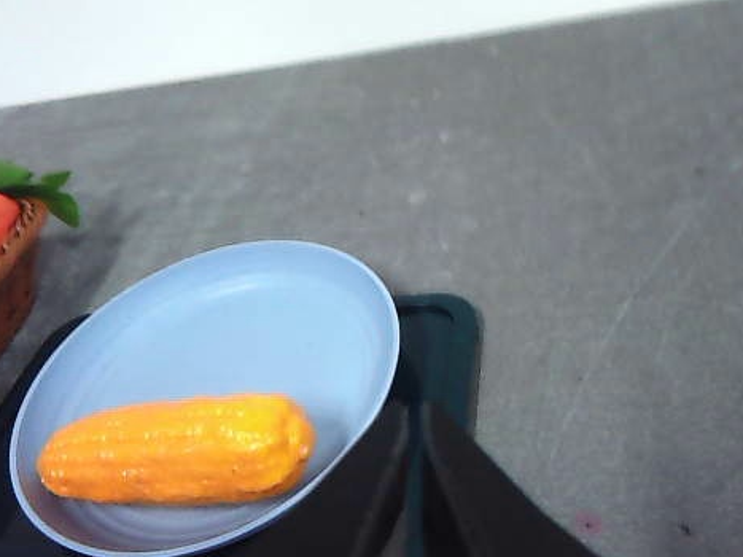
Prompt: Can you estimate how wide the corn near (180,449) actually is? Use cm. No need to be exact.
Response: 4 cm

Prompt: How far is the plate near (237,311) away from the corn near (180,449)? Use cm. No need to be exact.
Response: 13 cm

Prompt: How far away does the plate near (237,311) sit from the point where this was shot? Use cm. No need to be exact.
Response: 43 cm

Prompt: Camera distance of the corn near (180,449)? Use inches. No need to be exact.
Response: 12 in

